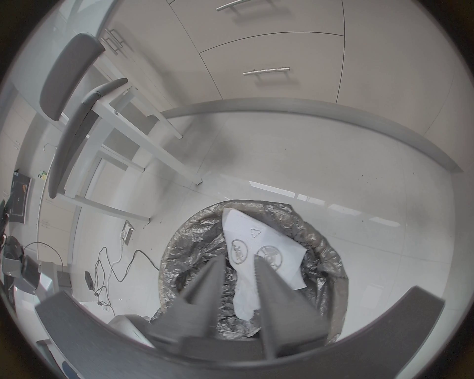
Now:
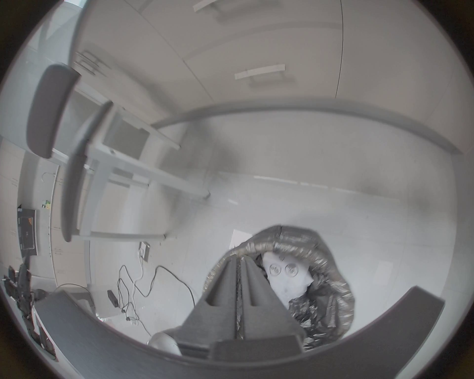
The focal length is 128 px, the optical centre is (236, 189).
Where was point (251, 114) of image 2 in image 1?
[255, 114]
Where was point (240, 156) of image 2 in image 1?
[237, 149]
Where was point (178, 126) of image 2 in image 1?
[184, 118]
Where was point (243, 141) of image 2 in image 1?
[243, 137]
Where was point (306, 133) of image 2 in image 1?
[305, 135]
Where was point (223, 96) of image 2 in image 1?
[230, 92]
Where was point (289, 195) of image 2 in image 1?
[280, 191]
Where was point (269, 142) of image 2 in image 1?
[268, 139]
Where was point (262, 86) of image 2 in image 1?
[267, 85]
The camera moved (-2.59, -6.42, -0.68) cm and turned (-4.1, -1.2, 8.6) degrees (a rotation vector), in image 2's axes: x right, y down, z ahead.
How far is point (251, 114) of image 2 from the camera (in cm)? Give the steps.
Match in image 1: (255, 114)
Lens distortion: too large to triangulate
Depth by eye ≈ 53.8 cm
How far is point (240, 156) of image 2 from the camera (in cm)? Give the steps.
Match in image 1: (237, 149)
Lens distortion: small
Without the rotation = (237, 149) rotated by (4.1, 1.2, -8.6) degrees = (233, 139)
Shift in y = 139 − 156 = -17 px
Pixels from centre = 139 − 189 = -50 px
Depth = (focal length × move down − pixels from centre × move ahead) / shift = (128 × (-6.42) − (-50) × (-0.68)) / (-17) = (-821.76 − 34) / (-17) = -855.76 / (-17) = 50.3 cm
